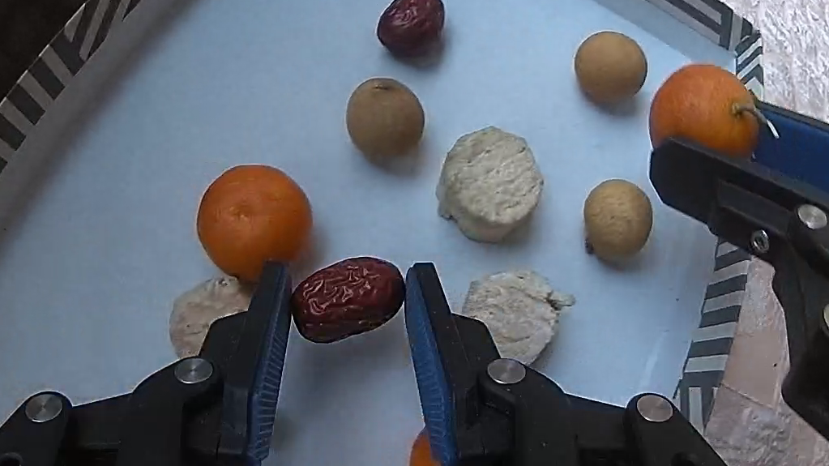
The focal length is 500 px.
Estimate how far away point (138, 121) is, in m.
0.166
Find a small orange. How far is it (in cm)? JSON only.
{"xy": [254, 218], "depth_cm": 12.7}
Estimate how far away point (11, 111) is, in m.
0.133
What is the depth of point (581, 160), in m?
0.163
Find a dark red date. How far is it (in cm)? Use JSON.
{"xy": [344, 298], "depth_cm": 11.8}
